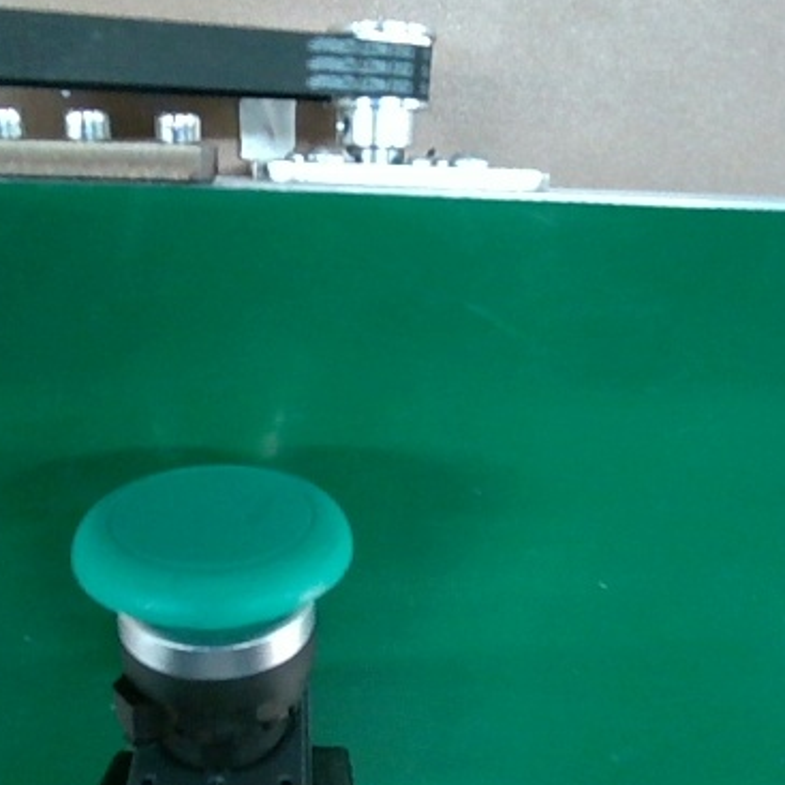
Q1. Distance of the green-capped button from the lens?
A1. 5.0 in

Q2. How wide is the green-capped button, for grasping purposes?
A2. 1.7 in

